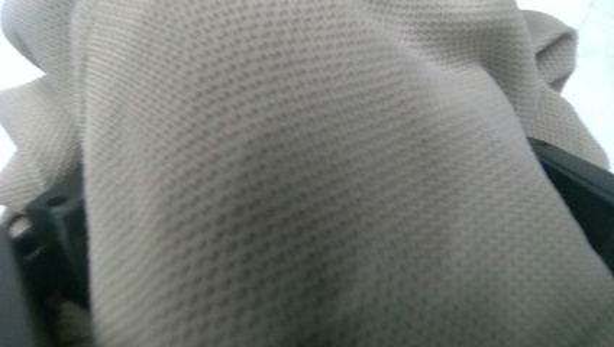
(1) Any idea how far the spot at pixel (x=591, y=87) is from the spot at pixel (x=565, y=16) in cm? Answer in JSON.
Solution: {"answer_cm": 3.2}
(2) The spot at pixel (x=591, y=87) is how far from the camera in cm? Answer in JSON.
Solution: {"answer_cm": 12.0}
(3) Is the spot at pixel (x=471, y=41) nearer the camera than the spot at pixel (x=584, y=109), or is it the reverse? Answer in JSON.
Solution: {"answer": "spot at pixel (x=471, y=41)"}
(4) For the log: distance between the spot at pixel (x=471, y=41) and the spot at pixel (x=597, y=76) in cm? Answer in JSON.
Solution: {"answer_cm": 11.2}
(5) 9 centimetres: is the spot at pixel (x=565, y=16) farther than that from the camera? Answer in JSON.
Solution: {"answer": true}
